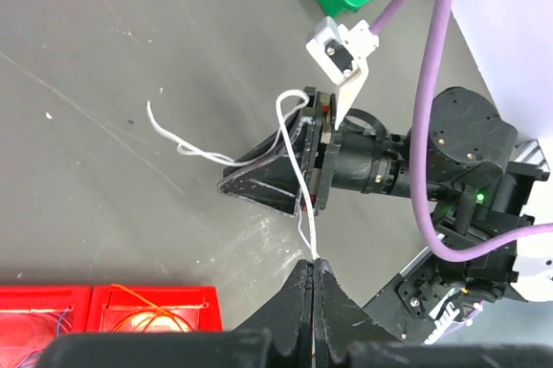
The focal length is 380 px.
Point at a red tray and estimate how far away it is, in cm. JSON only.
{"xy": [116, 310], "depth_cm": 36.1}
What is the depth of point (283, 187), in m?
0.341
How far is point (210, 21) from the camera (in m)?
0.442
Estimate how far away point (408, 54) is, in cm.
57.2
